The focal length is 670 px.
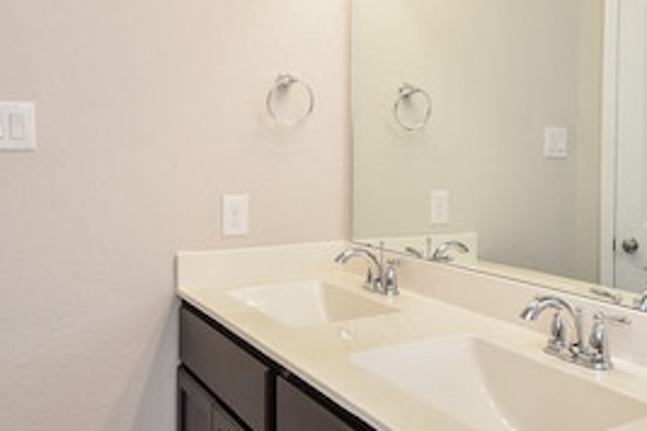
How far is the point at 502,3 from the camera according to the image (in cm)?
160

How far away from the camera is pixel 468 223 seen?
1.75m

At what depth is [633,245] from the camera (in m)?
1.23

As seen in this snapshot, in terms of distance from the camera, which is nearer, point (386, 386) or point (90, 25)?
point (386, 386)

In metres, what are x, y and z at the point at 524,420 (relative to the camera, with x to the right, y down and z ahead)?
(0.39, 0.39, 1.27)

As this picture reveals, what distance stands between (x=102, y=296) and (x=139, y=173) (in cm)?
35

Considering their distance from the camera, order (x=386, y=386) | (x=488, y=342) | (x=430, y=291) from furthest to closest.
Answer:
(x=430, y=291)
(x=488, y=342)
(x=386, y=386)

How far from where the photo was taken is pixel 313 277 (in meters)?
2.19

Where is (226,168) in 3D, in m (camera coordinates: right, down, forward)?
(-0.27, -0.15, 2.08)

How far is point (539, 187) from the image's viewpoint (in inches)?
58.6

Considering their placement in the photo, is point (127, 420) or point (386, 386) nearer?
point (386, 386)

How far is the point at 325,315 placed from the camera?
6.84 ft

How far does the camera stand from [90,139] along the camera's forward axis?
6.33ft

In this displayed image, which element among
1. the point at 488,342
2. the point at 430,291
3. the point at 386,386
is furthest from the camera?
the point at 430,291

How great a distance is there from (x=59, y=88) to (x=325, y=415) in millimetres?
1183

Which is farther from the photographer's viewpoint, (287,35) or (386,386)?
(287,35)

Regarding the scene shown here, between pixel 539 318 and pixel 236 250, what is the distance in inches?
39.4

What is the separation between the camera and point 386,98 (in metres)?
2.06

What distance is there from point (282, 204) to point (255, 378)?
0.77 meters

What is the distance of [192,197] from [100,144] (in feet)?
0.93

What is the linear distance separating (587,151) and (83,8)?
4.48 ft

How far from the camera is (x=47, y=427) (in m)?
1.97

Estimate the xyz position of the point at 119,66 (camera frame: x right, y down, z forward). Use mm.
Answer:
(-534, -412, 1941)
